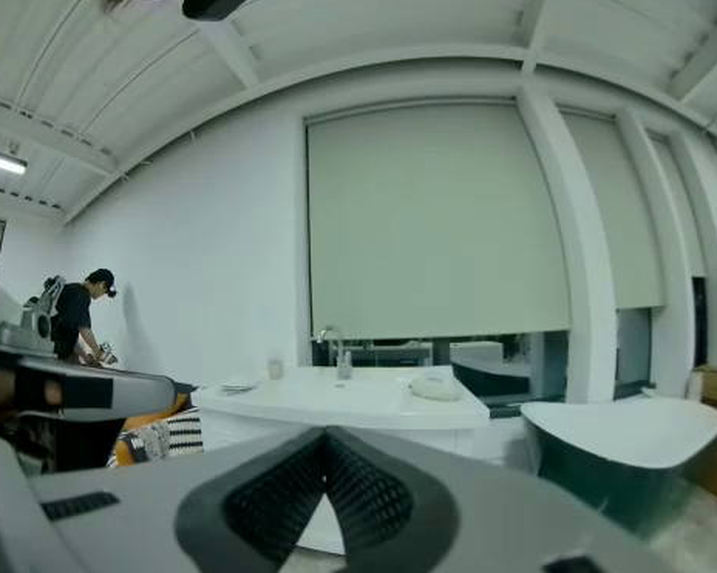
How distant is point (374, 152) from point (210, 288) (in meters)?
1.37

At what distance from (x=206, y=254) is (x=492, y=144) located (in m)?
2.00

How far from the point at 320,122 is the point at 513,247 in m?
1.54

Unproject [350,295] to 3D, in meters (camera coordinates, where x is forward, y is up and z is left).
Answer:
(1.345, -0.053, 0.048)

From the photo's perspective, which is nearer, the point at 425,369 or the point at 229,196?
the point at 425,369

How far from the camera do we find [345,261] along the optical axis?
4.516ft

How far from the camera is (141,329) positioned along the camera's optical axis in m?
1.37

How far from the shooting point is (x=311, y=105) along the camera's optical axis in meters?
1.44

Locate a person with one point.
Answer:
(81,317)

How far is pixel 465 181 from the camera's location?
1.33 metres

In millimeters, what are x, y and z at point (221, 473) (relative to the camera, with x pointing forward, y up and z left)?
(51, -58, 41)

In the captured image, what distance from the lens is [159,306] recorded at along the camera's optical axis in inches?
53.66

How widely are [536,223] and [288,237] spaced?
1462 mm

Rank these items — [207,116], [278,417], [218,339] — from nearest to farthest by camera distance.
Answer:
[278,417] < [218,339] < [207,116]

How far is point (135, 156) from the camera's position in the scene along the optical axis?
4.896ft

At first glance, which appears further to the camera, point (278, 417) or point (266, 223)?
point (266, 223)

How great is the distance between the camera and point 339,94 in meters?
1.39

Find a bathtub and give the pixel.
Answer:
(628, 444)

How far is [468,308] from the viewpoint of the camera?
1237 mm
